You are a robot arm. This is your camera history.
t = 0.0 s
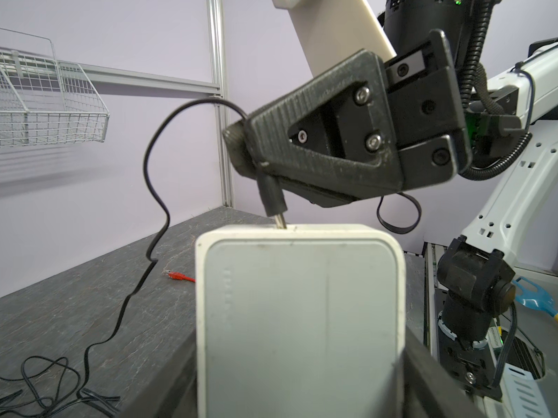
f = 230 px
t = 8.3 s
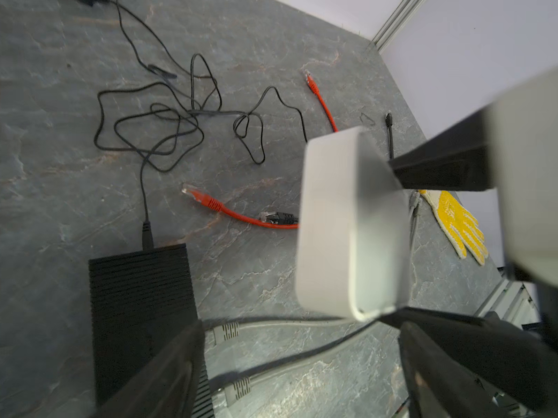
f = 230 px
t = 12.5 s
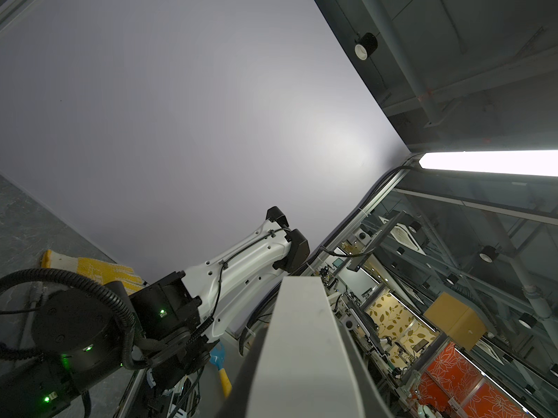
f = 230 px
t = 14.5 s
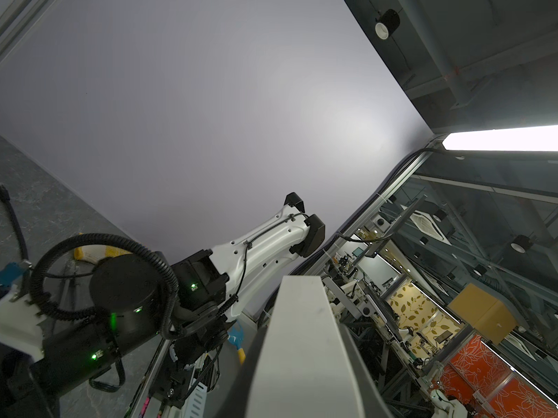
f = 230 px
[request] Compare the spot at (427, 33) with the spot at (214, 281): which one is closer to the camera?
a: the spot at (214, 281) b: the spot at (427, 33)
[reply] a
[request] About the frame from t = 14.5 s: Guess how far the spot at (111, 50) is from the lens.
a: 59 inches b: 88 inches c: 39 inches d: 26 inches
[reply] d
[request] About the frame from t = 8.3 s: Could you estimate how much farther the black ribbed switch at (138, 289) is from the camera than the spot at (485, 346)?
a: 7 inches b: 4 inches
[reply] b
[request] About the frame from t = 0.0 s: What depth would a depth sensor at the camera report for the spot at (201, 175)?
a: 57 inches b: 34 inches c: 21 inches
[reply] b
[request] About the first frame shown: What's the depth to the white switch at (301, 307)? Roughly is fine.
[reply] 3 inches
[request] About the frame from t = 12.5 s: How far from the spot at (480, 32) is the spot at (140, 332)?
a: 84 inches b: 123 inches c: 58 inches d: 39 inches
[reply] b
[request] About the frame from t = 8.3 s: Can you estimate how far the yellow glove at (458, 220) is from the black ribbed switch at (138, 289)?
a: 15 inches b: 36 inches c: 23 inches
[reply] c
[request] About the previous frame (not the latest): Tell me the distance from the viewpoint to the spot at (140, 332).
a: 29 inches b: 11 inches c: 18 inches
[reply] b
